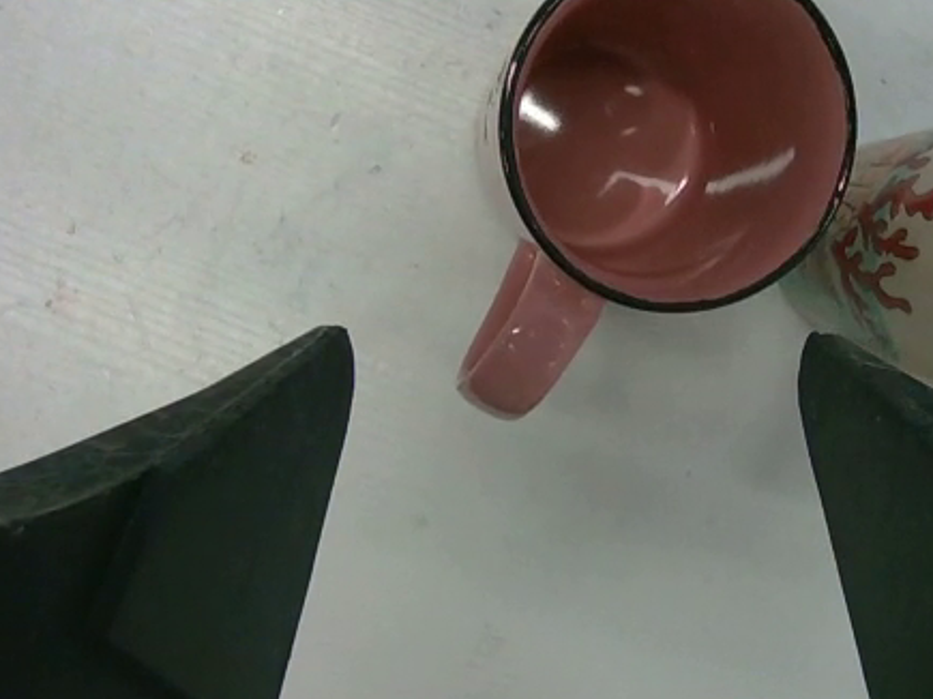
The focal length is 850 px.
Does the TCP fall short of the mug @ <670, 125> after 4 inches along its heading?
yes
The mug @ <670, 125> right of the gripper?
yes
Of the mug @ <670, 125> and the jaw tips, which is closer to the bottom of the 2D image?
the jaw tips
